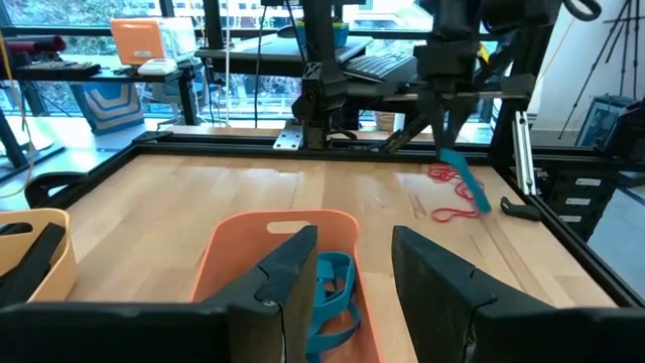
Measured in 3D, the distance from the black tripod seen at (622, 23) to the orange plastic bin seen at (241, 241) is 375.8 centimetres.
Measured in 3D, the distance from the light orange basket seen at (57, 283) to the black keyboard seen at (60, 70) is 201.2 centimetres.
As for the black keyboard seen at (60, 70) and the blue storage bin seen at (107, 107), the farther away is the blue storage bin.
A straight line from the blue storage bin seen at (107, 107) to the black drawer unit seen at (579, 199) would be 354.3 centimetres long.
